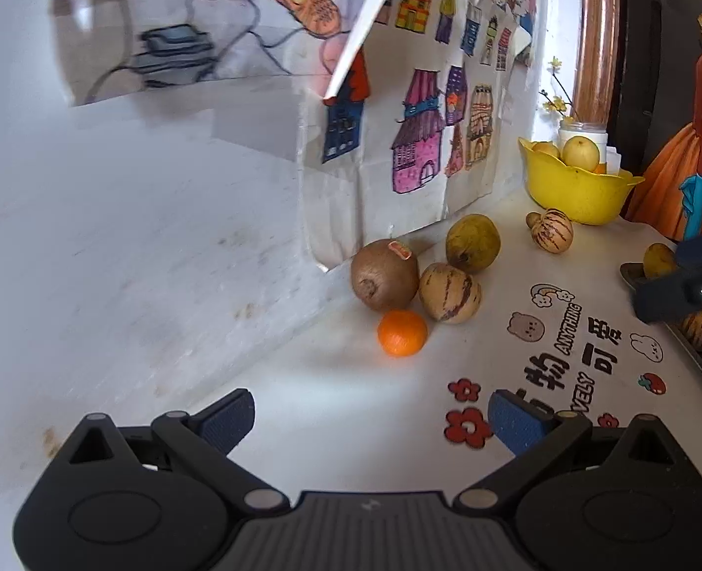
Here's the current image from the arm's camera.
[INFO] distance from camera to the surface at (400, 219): 0.321 m
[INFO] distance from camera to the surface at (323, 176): 0.235 m
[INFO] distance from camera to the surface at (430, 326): 0.279 m
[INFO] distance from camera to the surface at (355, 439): 0.191 m
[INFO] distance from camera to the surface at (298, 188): 0.224 m
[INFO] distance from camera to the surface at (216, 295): 0.203 m
